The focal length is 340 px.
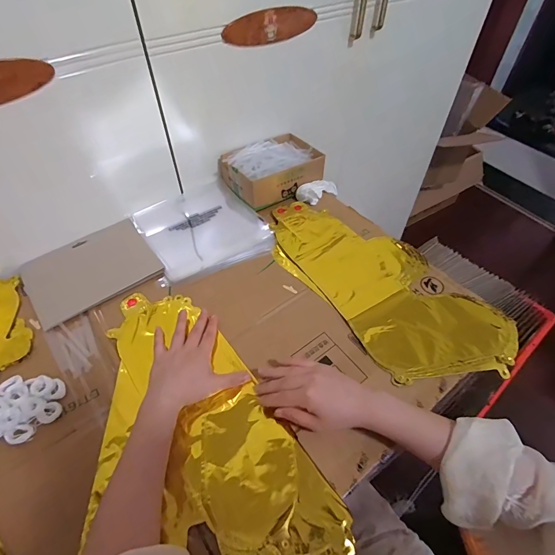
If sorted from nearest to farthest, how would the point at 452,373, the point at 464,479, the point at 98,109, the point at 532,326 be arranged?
1. the point at 464,479
2. the point at 452,373
3. the point at 98,109
4. the point at 532,326

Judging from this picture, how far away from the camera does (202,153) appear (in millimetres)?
694

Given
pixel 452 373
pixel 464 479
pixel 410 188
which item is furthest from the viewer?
pixel 410 188

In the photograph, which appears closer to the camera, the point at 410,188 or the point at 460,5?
the point at 460,5

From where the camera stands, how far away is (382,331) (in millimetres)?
514

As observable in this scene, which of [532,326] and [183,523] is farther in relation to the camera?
[532,326]

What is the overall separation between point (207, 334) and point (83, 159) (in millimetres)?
419

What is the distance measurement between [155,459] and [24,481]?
6.67 inches

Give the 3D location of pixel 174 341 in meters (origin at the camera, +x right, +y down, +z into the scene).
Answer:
(-0.149, 0.092, 0.492)

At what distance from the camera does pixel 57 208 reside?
63.9cm

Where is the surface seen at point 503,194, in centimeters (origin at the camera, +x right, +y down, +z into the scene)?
(136.3, -49.8, 204.9)

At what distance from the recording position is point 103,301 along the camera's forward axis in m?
0.55

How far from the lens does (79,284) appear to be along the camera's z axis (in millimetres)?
573

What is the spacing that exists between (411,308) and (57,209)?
0.66 meters

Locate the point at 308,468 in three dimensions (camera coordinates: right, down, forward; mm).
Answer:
(36, 222, 395)

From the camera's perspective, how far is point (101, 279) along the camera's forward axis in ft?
1.92

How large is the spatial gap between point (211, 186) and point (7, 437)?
1.881ft

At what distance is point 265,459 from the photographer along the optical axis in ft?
1.31

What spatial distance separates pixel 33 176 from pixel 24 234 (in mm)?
105

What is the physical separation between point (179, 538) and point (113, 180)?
24.19 inches

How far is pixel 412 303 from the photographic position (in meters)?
0.55

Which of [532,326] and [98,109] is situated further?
[532,326]

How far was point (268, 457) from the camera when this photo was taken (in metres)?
0.40
